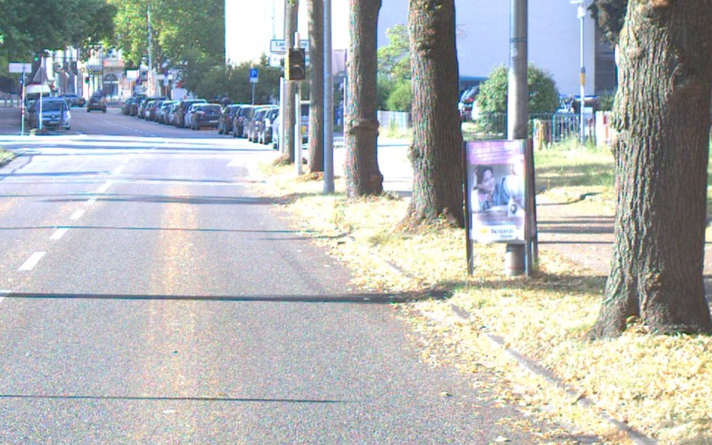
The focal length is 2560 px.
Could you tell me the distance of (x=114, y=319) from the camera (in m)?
19.7

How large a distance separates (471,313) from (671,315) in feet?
15.8

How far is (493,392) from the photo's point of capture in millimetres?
14554

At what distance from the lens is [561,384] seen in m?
14.5

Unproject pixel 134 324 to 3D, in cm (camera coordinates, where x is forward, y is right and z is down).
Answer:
(1910, -165, 75)

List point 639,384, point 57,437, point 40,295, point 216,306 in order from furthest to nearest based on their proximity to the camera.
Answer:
point 40,295 > point 216,306 > point 639,384 > point 57,437

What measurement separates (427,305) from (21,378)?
6.60 m

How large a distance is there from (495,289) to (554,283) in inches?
23.1

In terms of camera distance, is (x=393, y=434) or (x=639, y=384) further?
(x=639, y=384)

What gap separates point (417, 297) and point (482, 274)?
74.2 inches

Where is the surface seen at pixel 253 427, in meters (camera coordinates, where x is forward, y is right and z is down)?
(12.79, -0.51, 1.01)

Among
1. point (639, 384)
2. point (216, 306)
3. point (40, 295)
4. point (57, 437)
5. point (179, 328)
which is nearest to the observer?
point (57, 437)

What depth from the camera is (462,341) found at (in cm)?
1790

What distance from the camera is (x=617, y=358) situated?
14808 millimetres

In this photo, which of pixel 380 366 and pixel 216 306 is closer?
pixel 380 366

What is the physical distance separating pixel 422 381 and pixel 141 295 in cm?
770

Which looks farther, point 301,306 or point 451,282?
point 451,282

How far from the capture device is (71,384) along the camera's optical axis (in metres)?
14.8

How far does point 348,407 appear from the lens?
1381 cm

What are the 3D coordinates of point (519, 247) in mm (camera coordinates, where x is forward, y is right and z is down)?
(22355, 1415, 219)

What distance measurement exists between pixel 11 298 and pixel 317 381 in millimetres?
6760

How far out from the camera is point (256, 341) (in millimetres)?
17858

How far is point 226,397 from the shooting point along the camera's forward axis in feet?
46.7
